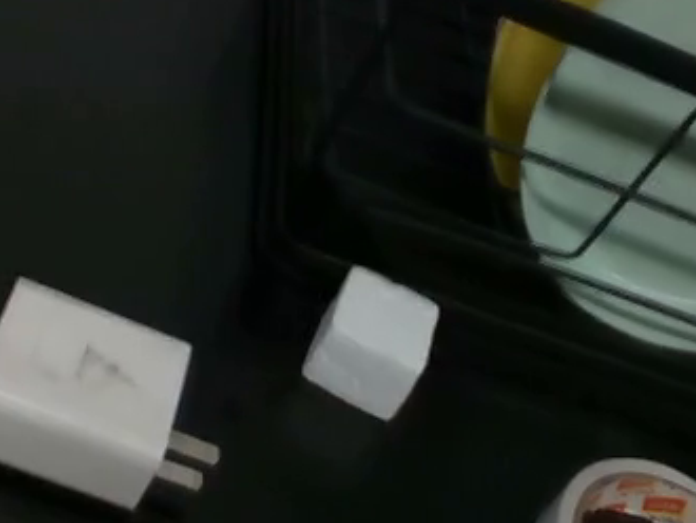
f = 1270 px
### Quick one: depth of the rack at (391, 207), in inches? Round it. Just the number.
19

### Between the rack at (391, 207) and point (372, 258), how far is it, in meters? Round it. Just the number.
0.02

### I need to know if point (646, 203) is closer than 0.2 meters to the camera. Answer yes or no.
No

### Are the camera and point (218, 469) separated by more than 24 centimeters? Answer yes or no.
Yes

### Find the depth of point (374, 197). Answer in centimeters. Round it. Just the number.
47

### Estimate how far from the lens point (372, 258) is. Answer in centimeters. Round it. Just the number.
47

